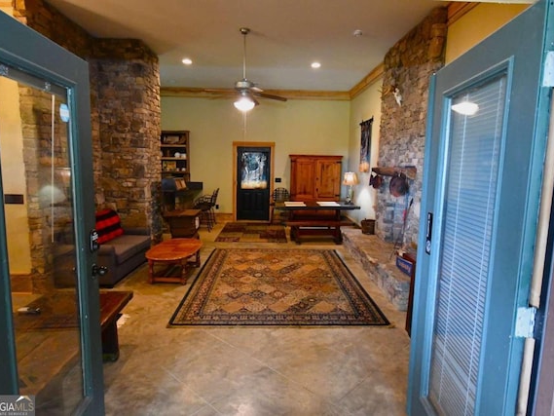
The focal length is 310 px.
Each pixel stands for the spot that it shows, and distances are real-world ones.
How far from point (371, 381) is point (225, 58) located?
17.3 ft

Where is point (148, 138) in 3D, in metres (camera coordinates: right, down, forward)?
(-2.11, -1.13, 5.21)

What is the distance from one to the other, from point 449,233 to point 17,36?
6.32 ft

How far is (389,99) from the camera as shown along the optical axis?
4.82m

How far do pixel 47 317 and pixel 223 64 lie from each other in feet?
17.6

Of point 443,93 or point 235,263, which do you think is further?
point 235,263

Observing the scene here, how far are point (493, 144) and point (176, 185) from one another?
6.23 meters

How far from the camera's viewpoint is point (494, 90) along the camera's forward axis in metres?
1.19

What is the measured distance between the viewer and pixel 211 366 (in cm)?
238

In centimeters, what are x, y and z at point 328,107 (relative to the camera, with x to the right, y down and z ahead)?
(137, -264, 824)

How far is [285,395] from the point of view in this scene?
209cm

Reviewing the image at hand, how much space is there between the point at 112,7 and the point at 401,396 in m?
4.84

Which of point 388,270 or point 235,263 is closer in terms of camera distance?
point 388,270

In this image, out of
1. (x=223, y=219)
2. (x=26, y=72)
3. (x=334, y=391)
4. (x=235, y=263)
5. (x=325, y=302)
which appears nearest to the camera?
(x=26, y=72)

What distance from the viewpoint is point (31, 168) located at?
1579 millimetres

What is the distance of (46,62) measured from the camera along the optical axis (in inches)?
49.5

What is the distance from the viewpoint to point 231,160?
27.3 ft

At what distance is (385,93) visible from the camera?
4.99m

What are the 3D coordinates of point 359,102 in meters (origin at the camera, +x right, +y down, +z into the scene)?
(1.94, -2.46, 7.30)

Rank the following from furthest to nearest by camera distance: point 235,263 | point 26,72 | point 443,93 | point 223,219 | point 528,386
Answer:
point 223,219 → point 235,263 → point 443,93 → point 26,72 → point 528,386

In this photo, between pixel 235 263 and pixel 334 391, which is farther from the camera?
pixel 235 263

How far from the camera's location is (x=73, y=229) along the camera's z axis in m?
1.55

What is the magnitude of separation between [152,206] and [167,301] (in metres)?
2.31
